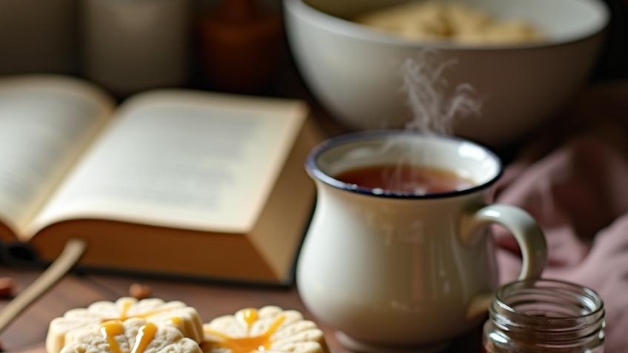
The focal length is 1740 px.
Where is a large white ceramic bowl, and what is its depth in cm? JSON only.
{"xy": [490, 69], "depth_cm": 95.4}
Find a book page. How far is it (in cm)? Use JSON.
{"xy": [181, 161], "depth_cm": 95.0}
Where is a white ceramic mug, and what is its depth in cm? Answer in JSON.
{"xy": [406, 245], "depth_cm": 78.6}
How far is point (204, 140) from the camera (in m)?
0.98
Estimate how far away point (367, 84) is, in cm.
98.0
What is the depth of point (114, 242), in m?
0.89
